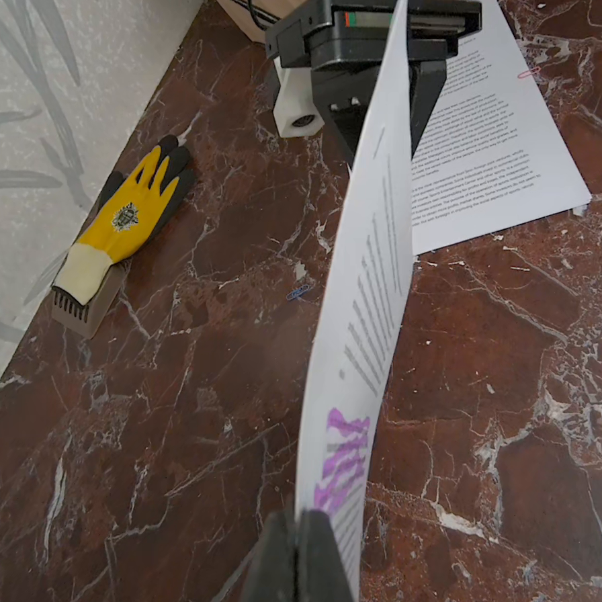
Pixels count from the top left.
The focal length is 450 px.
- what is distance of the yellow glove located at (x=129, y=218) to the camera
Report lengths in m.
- The yellow glove located at (x=129, y=218) sits about 0.602 metres away.
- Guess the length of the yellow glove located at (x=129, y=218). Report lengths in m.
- Roughly 0.231 metres at its longest.
